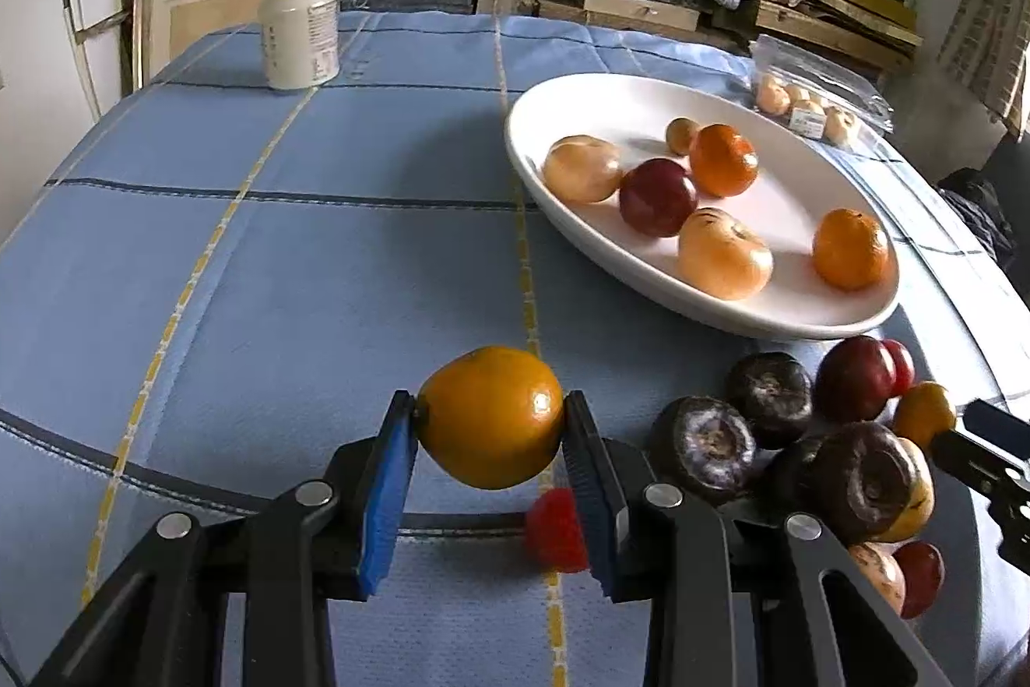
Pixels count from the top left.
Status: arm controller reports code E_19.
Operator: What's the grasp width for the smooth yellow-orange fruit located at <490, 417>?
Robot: 1.5 in
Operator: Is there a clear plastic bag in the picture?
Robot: Yes, there is one.
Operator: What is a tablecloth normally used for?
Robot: It is used to cover and protect a table.
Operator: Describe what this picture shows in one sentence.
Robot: A black gripper with blue pads holds a yellow-orange fruit above a blue tablecloth, with a white dish of round fruit-like items and more loose items nearby.
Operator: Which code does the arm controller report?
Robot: The arm controller reports code E_19.
